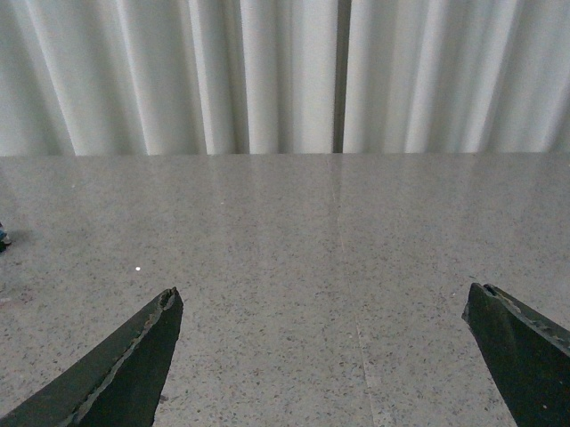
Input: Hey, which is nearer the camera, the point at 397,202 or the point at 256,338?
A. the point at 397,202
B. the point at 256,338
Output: B
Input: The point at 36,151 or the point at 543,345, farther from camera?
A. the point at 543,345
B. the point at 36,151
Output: B
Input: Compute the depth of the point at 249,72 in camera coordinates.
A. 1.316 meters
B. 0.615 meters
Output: B
